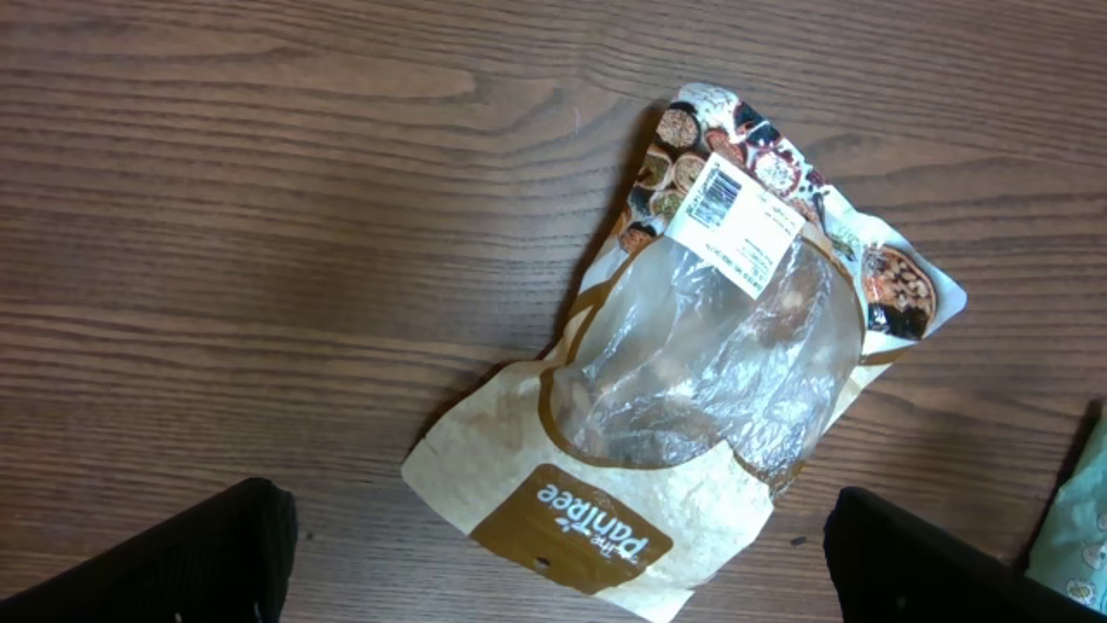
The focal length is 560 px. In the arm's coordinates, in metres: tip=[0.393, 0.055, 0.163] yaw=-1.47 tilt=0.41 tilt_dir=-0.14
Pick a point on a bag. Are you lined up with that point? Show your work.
Bag: at (609, 464)
Spot straight below the gripper: (517, 366)
Gap right in the picture ≈ 0.035 m
Gap up in the picture ≈ -0.033 m
Picture right, in the arm's axes = (cos(yaw), sin(yaw)) = (cos(-1.47), sin(-1.47)) = (0.101, -0.995)
Picture up, in the arm's axes = (-sin(yaw), cos(yaw)) = (0.995, 0.101)
Move = gap right × picture right + gap up × picture up = 0.035 × (0.101, -0.995) + (-0.033) × (0.995, 0.101) = (-0.029, -0.038) m
Target = tip + move = (0.393, 0.055) + (-0.029, -0.038) = (0.364, 0.017) m
Length of the move = √((-0.029)² + (-0.038)²) = 0.048 m
Lined up (within 0.02 m)? 0.048 ≥ 0.02, so no
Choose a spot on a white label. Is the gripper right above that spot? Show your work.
White label: at (735, 224)
Spot straight below the gripper: (517, 366)
Gap right in the picture ≈ 0.082 m
Gap up in the picture ≈ 0.062 m
Picture right, in the arm's axes = (cos(yaw), sin(yaw)) = (cos(-1.47), sin(-1.47)) = (0.101, -0.995)
Picture up, in the arm's axes = (-sin(yaw), cos(yaw)) = (0.995, 0.101)
Move = gap right × picture right + gap up × picture up = 0.082 × (0.101, -0.995) + 0.062 × (0.995, 0.101) = (0.070, -0.075) m
Target = tip + move = (0.393, 0.055) + (0.070, -0.075) = (0.463, -0.020) m
Length of the move = √(0.070² + (-0.075)²) = 0.103 m
Lined up (within 0.02 m)? 0.103 ≥ 0.02, so no
